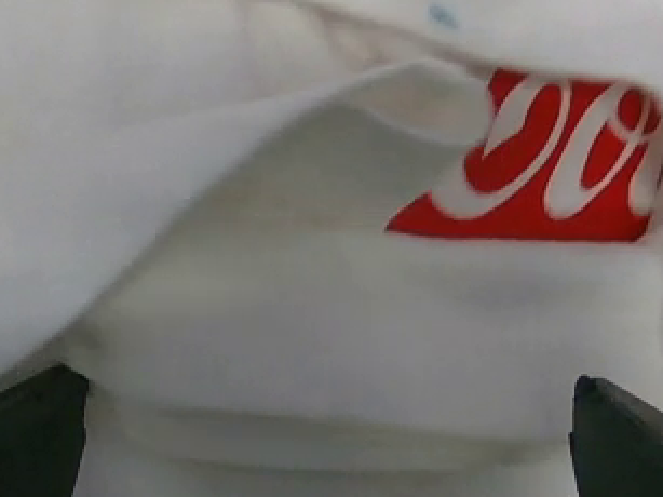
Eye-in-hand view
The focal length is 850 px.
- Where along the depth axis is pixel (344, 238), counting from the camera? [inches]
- 6.7 in
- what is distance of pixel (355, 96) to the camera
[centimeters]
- 16.4 cm
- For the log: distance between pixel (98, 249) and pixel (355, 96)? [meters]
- 0.058 m
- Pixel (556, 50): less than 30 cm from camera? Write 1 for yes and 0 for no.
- 1
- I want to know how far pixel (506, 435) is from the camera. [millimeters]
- 178 mm
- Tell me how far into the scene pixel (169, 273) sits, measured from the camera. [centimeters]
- 15.7 cm
